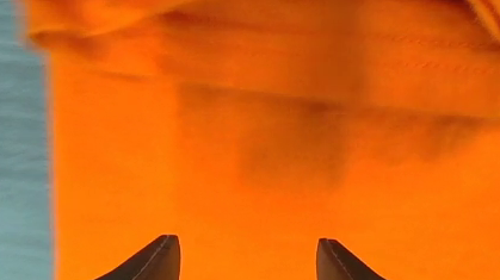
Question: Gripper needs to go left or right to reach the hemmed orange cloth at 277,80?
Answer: Right, judging by the image.

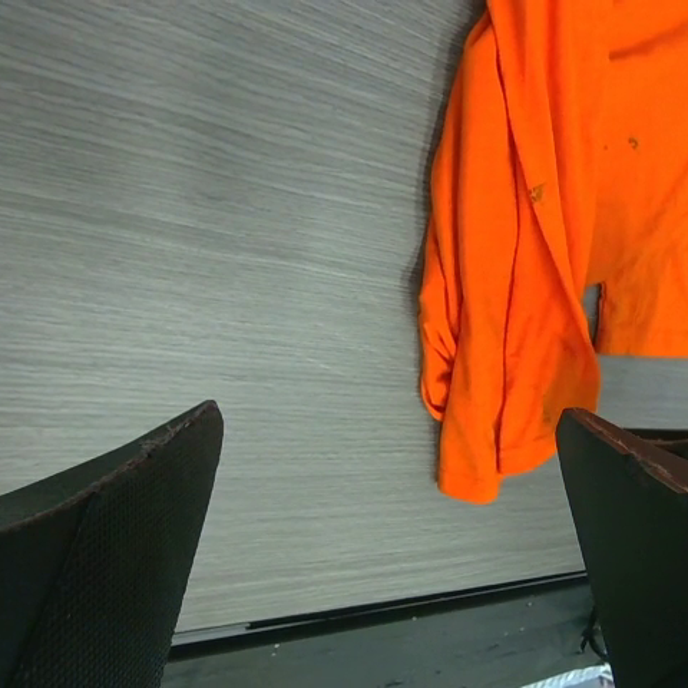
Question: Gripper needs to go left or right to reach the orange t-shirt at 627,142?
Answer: Right, judging by the image.

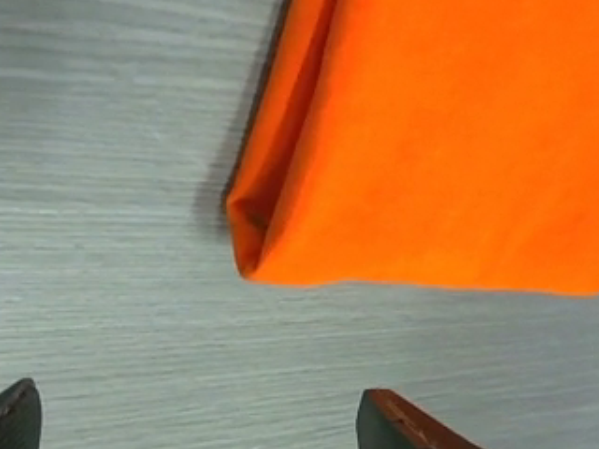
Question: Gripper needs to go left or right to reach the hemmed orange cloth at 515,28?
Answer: Right, judging by the image.

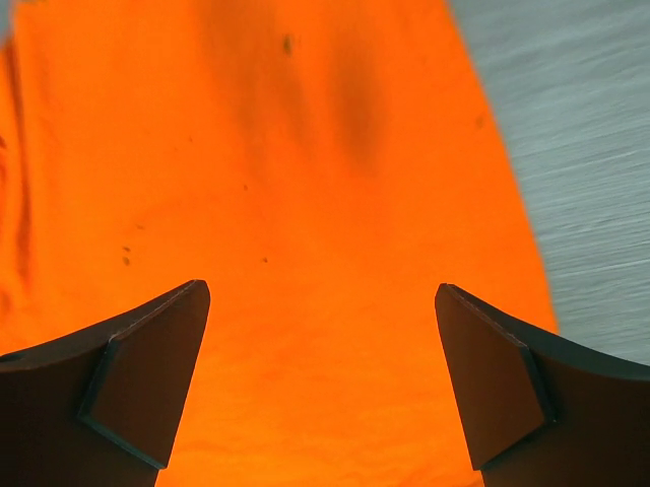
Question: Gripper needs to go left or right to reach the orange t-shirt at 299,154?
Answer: Left, judging by the image.

